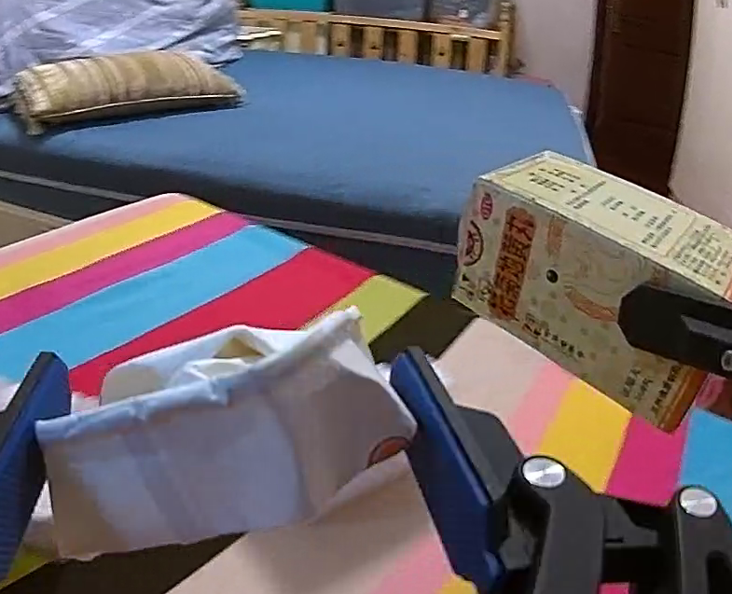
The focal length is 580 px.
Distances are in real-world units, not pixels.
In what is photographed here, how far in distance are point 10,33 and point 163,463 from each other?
1.705 metres

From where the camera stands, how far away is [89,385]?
30.6 centimetres

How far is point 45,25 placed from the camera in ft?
4.458

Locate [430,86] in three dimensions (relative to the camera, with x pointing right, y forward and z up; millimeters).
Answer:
(242, 1884, 708)

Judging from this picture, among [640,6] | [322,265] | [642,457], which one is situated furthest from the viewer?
[640,6]

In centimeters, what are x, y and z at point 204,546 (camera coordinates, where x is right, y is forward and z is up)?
(-6.5, 23.0, -11.2)

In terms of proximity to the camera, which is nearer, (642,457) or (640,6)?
(642,457)

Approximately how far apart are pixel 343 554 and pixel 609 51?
3940 mm

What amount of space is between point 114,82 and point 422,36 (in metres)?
2.393

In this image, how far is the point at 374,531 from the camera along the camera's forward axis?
0.826ft

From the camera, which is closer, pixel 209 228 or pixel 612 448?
pixel 612 448

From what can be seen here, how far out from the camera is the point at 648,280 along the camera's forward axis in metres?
0.155

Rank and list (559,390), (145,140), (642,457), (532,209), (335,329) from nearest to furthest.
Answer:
1. (335,329)
2. (532,209)
3. (642,457)
4. (559,390)
5. (145,140)

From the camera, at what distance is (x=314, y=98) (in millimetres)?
1585

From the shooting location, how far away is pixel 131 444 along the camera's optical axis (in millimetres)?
87

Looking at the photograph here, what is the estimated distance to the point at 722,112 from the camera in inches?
80.48

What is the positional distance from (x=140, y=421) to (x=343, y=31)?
11.661 ft

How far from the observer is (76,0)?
4.784 ft

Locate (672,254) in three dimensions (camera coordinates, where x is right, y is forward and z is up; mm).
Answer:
(93, 154, 9)

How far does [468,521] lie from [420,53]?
136.74 inches

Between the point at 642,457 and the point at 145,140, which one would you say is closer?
the point at 642,457

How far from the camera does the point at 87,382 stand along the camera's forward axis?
30.7 centimetres

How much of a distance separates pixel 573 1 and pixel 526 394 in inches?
158.54
